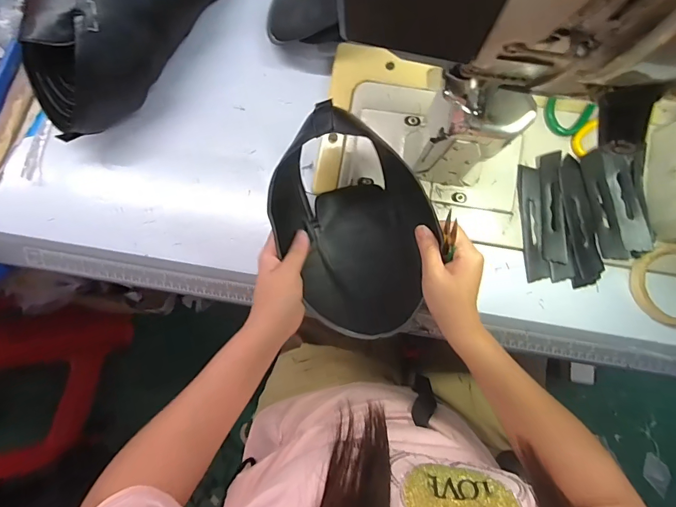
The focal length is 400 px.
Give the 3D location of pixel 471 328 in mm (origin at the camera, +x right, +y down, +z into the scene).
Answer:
(131, 71, 390)

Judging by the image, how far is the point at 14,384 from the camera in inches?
42.98

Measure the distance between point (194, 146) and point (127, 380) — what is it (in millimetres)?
921

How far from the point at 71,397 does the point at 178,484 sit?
83.1 cm

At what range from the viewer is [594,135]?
0.44 metres

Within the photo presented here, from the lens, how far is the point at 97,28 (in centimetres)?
41.8

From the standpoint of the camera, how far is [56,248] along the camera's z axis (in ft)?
1.63

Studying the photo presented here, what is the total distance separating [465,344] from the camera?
1.284 ft

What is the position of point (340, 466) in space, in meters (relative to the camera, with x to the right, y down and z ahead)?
(0.002, 0.149, 0.291)

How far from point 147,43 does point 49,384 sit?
1.06 metres

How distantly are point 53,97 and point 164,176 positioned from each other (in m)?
0.15

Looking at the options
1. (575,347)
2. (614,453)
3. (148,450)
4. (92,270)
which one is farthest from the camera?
(614,453)

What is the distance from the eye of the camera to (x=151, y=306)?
3.818ft

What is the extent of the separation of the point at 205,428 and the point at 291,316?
13.8cm

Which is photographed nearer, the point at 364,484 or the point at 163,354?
the point at 364,484

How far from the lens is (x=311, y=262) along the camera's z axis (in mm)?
449

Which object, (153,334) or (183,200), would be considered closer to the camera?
(183,200)

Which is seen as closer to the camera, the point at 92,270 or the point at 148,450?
the point at 148,450

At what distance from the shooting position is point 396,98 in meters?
0.47

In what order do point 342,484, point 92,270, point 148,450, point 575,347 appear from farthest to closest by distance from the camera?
point 92,270 > point 575,347 > point 148,450 > point 342,484

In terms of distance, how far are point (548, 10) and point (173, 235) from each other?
0.45 m

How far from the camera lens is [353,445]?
31.2cm

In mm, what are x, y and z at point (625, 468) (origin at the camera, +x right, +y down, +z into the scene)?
(787, 582, 1094)
